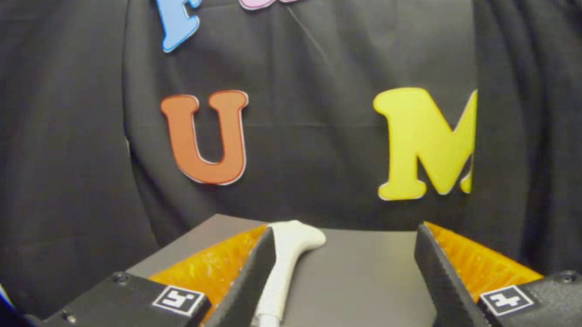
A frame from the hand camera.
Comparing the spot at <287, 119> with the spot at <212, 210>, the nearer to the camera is the spot at <287, 119>.
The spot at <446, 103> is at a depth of 56.3cm.
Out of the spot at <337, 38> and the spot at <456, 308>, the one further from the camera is the spot at <337, 38>.
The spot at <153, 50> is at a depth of 77.0cm.
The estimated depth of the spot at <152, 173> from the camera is 84.3cm.
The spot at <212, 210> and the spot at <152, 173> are 24.0cm apart.
